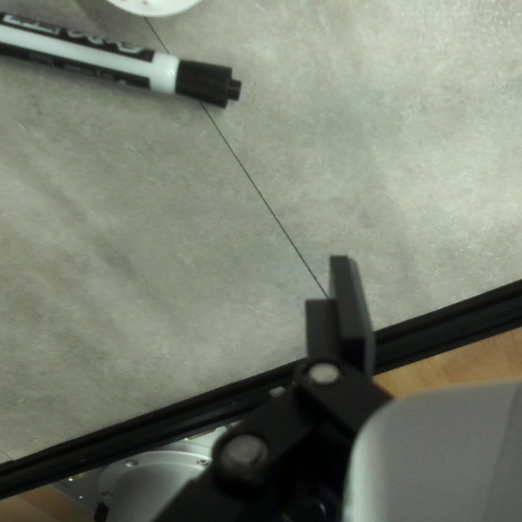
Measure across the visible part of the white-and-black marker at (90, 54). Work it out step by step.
Physical size ≈ 1.5 cm
Edges: (86, 74), (95, 37)
Size in pixels = √((95 − 86)² + (74 − 37)²) = 38 px
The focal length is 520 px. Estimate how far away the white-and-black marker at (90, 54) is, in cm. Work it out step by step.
Depth = focal length × physical size ÷ size in pixels = 520 × 1.5 ÷ 38 = 20.5 cm
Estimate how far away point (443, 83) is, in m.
0.239
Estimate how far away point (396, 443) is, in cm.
7.4
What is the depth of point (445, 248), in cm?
29.4
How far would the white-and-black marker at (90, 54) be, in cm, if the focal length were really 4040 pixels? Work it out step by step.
Depth = focal length × physical size ÷ size in pixels = 4040 × 1.5 ÷ 38 = 159.5 cm
